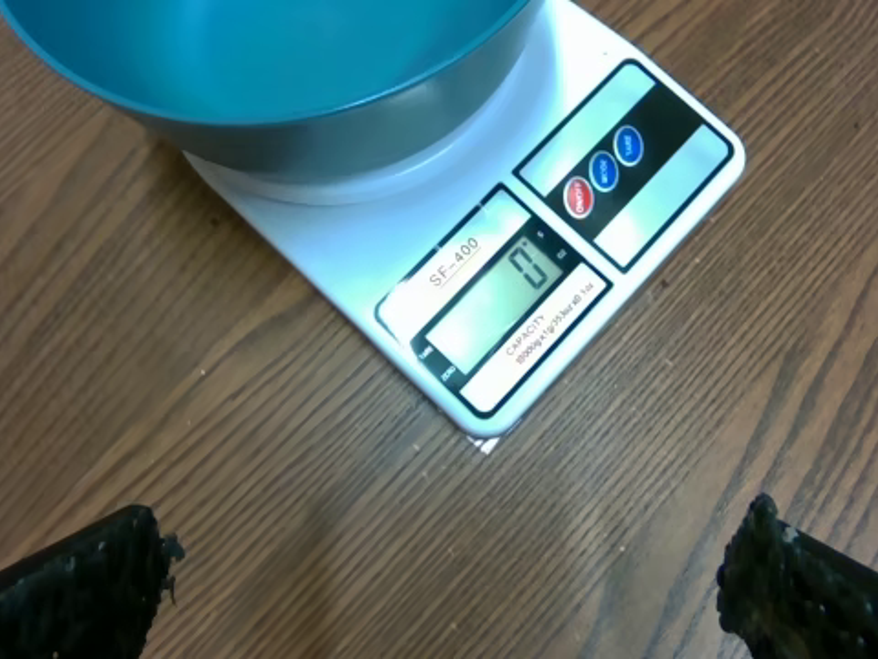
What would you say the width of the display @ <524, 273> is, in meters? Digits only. 0.020
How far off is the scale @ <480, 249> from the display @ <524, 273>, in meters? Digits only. 0.018
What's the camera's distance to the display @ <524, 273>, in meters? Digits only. 0.212
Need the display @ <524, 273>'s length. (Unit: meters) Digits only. 0.050
